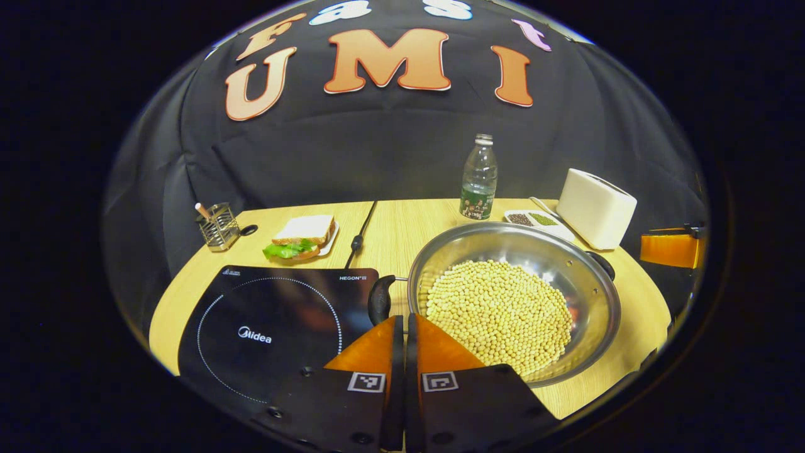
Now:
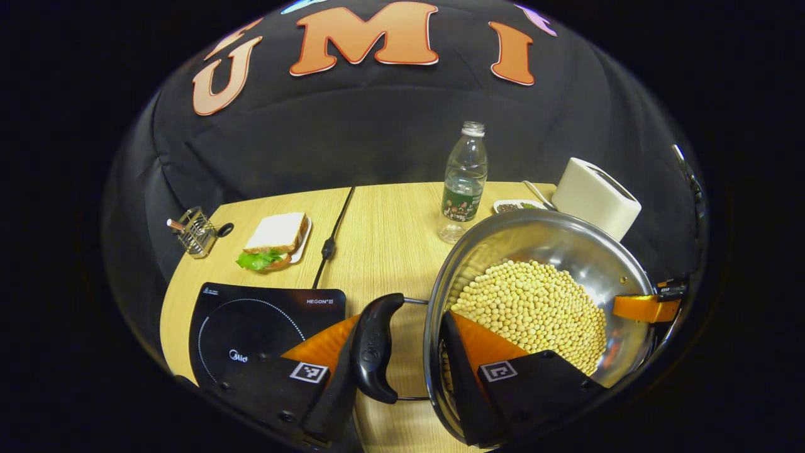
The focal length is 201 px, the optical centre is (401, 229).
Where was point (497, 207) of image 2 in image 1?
[507, 216]
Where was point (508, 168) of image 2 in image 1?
[516, 187]
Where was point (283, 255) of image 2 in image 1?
[313, 247]
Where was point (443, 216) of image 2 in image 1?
[461, 218]
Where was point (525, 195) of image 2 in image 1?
[532, 207]
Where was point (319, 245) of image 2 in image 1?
[347, 242]
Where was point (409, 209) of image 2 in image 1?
[429, 218]
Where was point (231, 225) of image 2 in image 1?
[255, 227]
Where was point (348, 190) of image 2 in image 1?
[371, 203]
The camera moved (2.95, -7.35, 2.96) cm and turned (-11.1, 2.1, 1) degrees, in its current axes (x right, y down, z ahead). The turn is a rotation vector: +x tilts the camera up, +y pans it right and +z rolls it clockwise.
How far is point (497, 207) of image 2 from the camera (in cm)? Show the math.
Same point in image 1: (507, 216)
Lens distortion: too large to triangulate
Estimated depth ≈ 42.2 cm
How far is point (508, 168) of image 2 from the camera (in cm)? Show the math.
Same point in image 1: (516, 187)
Lens distortion: too large to triangulate
Estimated depth ≈ 52.3 cm
